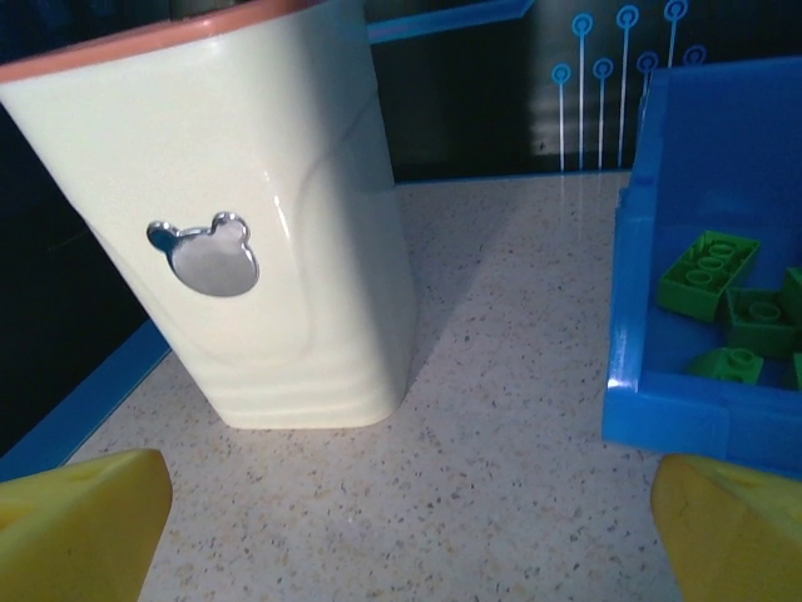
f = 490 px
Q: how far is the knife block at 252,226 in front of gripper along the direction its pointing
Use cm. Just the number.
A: 12.1
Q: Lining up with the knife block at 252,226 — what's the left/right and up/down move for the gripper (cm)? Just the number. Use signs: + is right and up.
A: -6.4, +1.0
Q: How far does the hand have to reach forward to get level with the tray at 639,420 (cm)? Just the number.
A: 8.2
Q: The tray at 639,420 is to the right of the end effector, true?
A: Yes.
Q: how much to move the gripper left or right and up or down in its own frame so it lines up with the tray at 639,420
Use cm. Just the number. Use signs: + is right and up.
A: +9.1, -5.6
